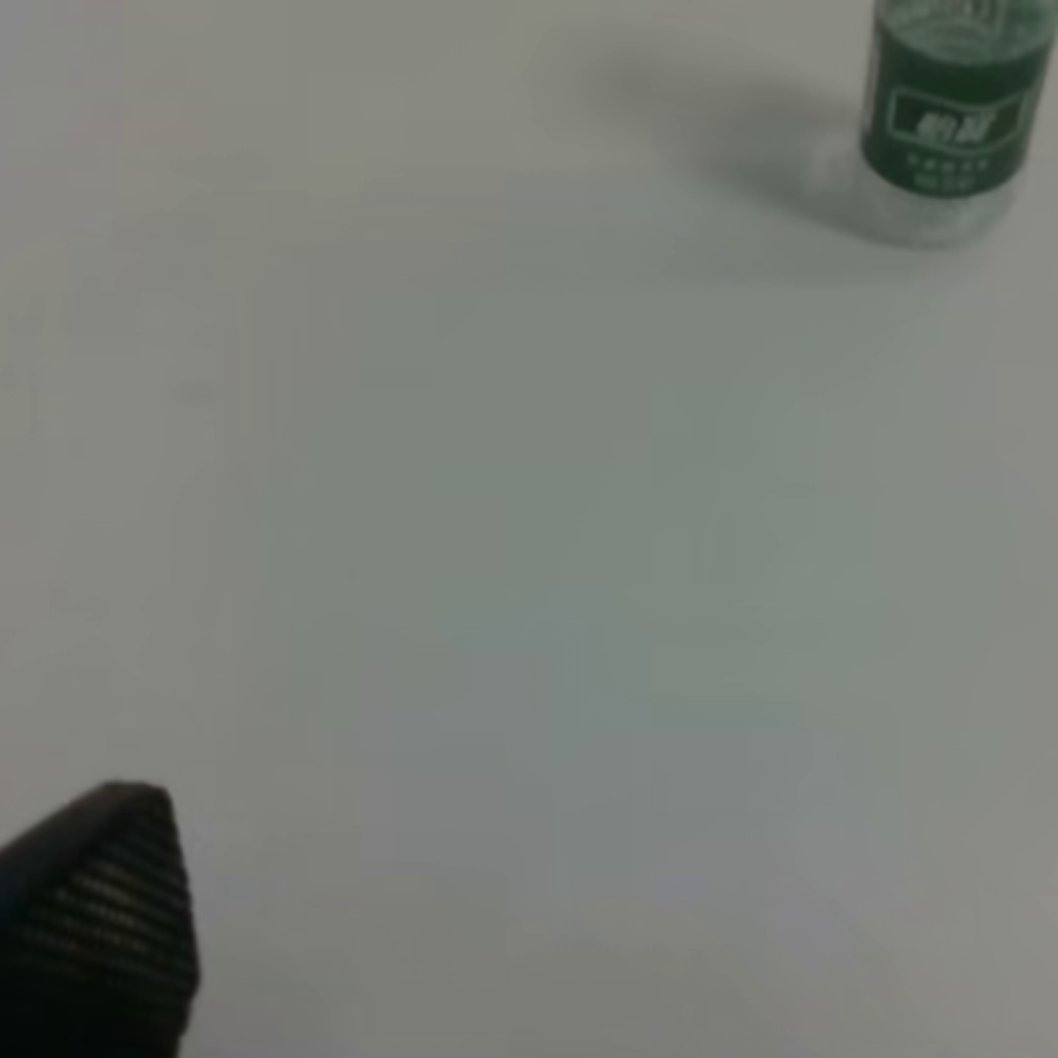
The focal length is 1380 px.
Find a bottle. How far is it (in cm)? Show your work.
Pixel: (958, 67)
Edge pixels: (865, 107), (1030, 128)
Size in pixels = sqrt((1030 - 865)**2 + (128 - 107)**2) = 166 px
Real size ~ 5.2 cm
Depth = focal length * real size / size in pixels = 1380 * 5.2 / 166 = 43.2 cm
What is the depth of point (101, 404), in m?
0.425
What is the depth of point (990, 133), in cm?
43.0
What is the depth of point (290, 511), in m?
0.400
